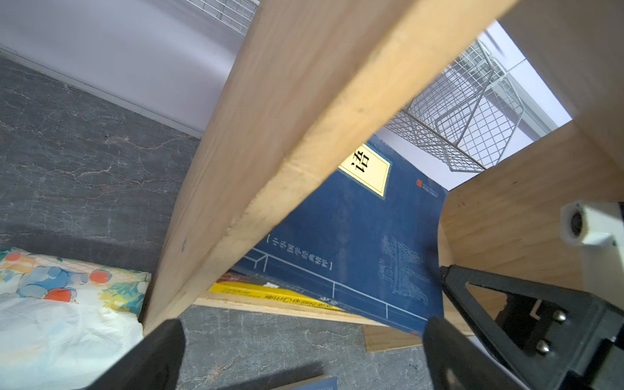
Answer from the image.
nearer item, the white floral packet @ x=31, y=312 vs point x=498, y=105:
white floral packet @ x=31, y=312
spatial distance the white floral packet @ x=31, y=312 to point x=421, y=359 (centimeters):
64.3
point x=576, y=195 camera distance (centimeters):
31.6
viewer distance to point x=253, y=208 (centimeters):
8.4
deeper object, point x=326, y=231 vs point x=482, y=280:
point x=482, y=280
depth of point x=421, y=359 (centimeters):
56.7
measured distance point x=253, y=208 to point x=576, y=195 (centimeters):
40.3
